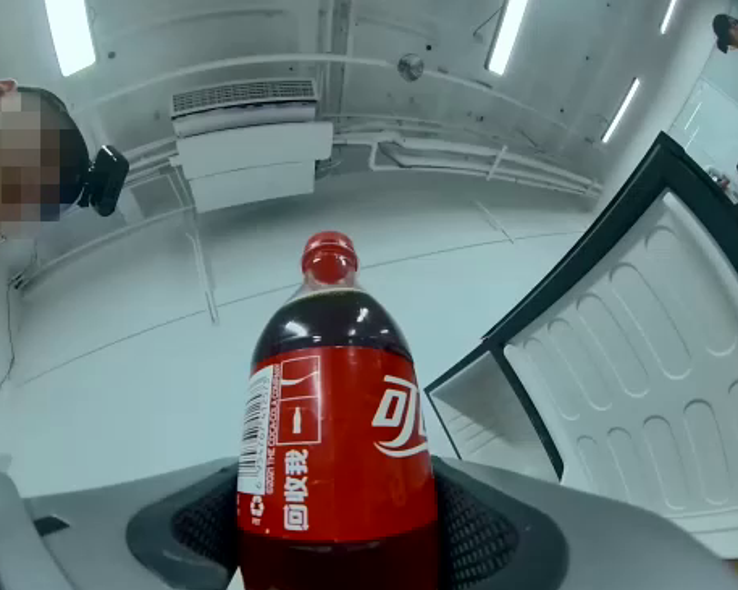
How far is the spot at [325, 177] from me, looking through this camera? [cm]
Relative to the camera, the spot at [325, 177] sits at a depth of 218.6 centimeters.
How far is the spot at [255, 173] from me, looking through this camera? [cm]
Relative to the camera, the spot at [255, 173] sits at a depth of 145.7 centimeters.
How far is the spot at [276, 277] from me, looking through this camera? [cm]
Relative to the camera, the spot at [276, 277] sits at a depth of 142.2 centimeters.
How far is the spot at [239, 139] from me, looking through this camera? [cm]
Relative to the camera, the spot at [239, 139] sits at a depth of 126.4 centimeters.
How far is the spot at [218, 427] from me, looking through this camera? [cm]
Relative to the camera, the spot at [218, 427] sits at a depth of 85.1 centimeters.
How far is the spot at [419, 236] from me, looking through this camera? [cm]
Relative to the camera, the spot at [419, 236] sits at a depth of 198.4 centimeters.
